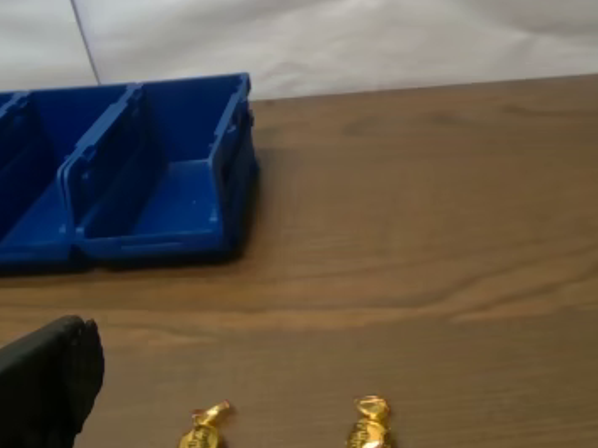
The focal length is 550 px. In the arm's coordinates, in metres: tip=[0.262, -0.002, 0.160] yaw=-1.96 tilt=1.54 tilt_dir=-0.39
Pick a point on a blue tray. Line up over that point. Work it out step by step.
Blue tray: pixel (24, 177)
Going straight down, the gripper lands: below the picture
Offset right in the picture ≈ -0.295 m
Offset up in the picture ≈ 0.303 m
Picture right, in the arm's axes = (cos(yaw), sin(yaw)) = (cos(-1.96), sin(-1.96)) = (-0.379, -0.925)
Picture up, in the arm's axes = (-sin(yaw), cos(yaw)) = (0.925, -0.379)
Move = offset right × picture right + offset up × picture up = -0.295 × (-0.379, -0.925) + 0.303 × (0.925, -0.379) = (0.392, 0.158) m
New position = tip + move = (0.262, -0.002) + (0.392, 0.158) = (0.654, 0.156) m
Length of the move = √(0.392² + 0.158²) = 0.423 m
Lined up before the move (within 0.02 m)? 0.423 ≥ 0.02, so no
